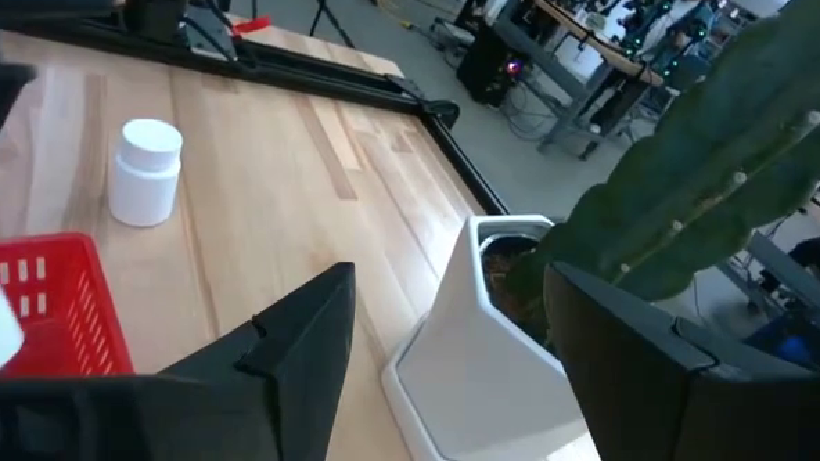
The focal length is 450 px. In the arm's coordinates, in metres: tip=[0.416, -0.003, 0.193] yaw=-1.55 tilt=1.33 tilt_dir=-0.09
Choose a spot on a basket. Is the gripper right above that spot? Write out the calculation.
Basket: at (47, 266)
Where the gripper would land: below the picture
Gap right in the picture ~ -0.153 m
Gap up in the picture ~ 0.094 m
Picture right, in the arm's axes = (cos(yaw), sin(yaw)) = (cos(-1.55), sin(-1.55)) = (0.021, -1.000)
Picture up, in the arm's axes = (-sin(yaw), cos(yaw)) = (1.000, 0.021)
Move = gap right * picture right + gap up * picture up = -0.153 * (0.021, -1.000) + 0.094 * (1.000, 0.021) = (0.091, 0.155) m
Target = tip + move = (0.416, -0.003) + (0.091, 0.155) = (0.507, 0.152) m
Distance to move = sqrt(0.091**2 + 0.155**2) = 0.180 m
Lined up (within 0.02 m)? 0.180 >= 0.02, so no
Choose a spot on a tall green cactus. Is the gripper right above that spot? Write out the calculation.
Tall green cactus: at (761, 133)
Where the gripper would land: below the picture
Gap right in the picture ~ 0.117 m
Gap up in the picture ~ 0.086 m
Picture right, in the arm's axes = (cos(yaw), sin(yaw)) = (cos(-1.55), sin(-1.55)) = (0.021, -1.000)
Picture up, in the arm's axes = (-sin(yaw), cos(yaw)) = (1.000, 0.021)
Move = gap right * picture right + gap up * picture up = 0.117 * (0.021, -1.000) + 0.086 * (1.000, 0.021) = (0.088, -0.115) m
Target = tip + move = (0.416, -0.003) + (0.088, -0.115) = (0.504, -0.118) m
Distance to move = sqrt(0.088**2 + (-0.115)**2) = 0.145 m
Lined up (within 0.02 m)? 0.145 >= 0.02, so no
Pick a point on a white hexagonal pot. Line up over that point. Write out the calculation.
White hexagonal pot: at (484, 406)
Where the gripper would land: below the picture
Gap right in the picture ~ 0.088 m
Gap up in the picture ~ 0.062 m
Picture right, in the arm's axes = (cos(yaw), sin(yaw)) = (cos(-1.55), sin(-1.55)) = (0.021, -1.000)
Picture up, in the arm's axes = (-sin(yaw), cos(yaw)) = (1.000, 0.021)
Move = gap right * picture right + gap up * picture up = 0.088 * (0.021, -1.000) + 0.062 * (1.000, 0.021) = (0.064, -0.087) m
Target = tip + move = (0.416, -0.003) + (0.064, -0.087) = (0.480, -0.090) m
Distance to move = sqrt(0.064**2 + (-0.087)**2) = 0.108 m
Lined up before moving (within 0.02 m)? 0.108 >= 0.02, so no
